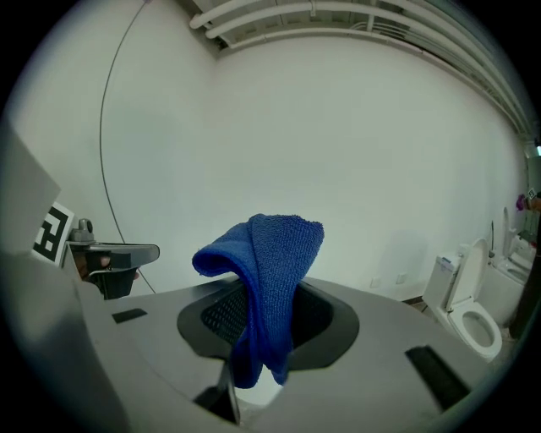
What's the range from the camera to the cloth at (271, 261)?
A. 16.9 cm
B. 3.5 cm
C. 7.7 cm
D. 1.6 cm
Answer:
C. 7.7 cm
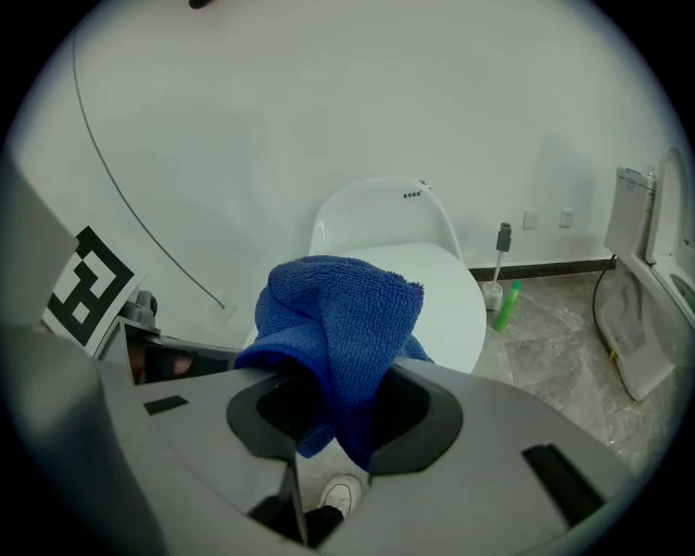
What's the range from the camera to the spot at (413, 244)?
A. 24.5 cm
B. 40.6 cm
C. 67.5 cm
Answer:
B. 40.6 cm
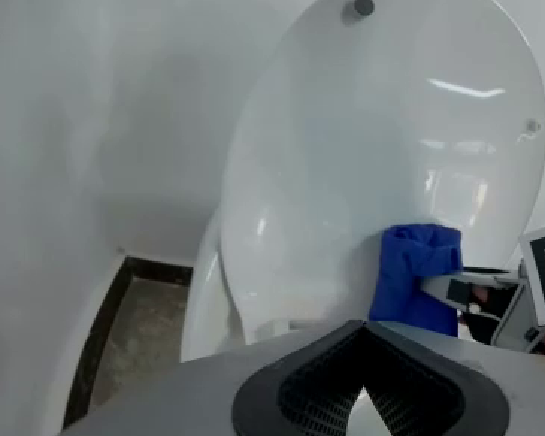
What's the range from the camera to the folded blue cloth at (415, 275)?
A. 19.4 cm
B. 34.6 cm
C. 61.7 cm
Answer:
A. 19.4 cm
